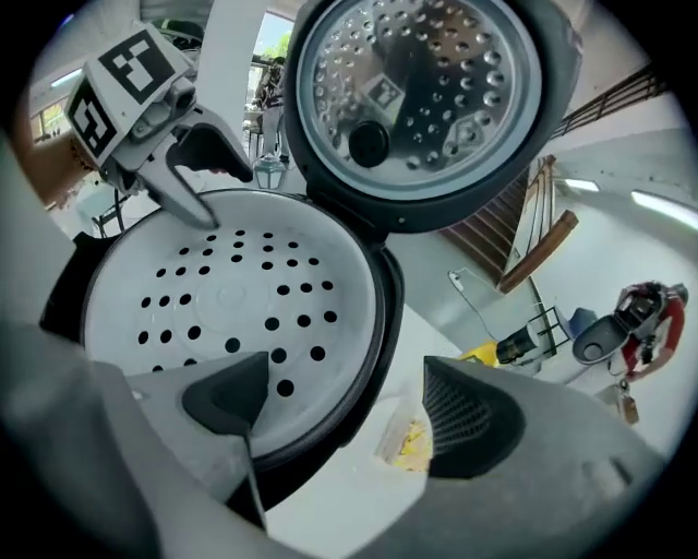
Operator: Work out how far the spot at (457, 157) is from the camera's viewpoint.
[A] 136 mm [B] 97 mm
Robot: B
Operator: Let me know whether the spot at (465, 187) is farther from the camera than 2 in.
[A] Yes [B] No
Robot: A
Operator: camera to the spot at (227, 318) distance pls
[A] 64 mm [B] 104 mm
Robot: B
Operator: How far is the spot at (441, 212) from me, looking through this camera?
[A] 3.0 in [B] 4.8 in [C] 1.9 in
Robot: B
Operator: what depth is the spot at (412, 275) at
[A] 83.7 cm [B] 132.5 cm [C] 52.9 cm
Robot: B
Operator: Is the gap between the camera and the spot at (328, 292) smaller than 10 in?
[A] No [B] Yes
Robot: B
